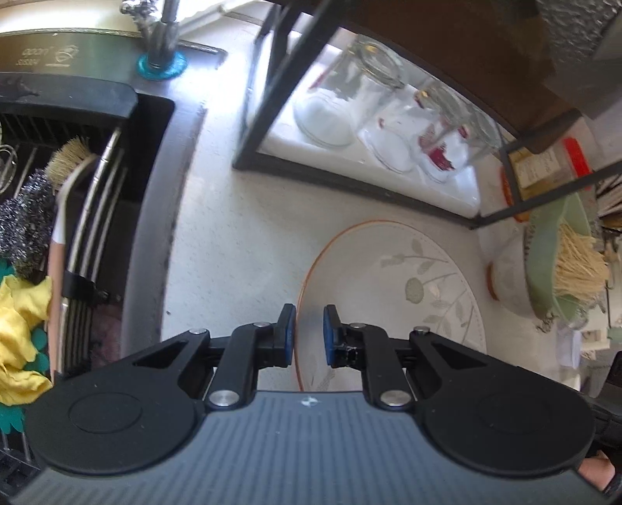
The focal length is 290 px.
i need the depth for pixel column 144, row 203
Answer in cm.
16.5
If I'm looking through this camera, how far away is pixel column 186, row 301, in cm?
16.4
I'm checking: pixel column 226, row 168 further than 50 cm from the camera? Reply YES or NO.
NO
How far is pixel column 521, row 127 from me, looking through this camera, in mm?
241
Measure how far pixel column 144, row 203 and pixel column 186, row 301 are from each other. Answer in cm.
6.8
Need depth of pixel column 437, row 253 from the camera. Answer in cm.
22.5
